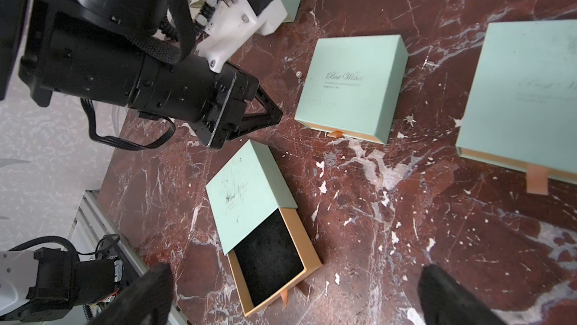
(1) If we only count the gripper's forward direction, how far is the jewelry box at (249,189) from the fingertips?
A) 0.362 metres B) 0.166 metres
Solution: B)
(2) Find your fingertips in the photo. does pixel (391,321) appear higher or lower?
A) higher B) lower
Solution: B)
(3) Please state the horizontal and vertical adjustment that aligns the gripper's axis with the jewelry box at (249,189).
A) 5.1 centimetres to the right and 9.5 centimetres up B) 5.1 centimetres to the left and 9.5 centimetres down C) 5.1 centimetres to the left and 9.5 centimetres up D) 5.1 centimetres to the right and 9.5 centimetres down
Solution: B)
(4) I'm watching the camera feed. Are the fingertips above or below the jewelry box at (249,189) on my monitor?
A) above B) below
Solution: B)
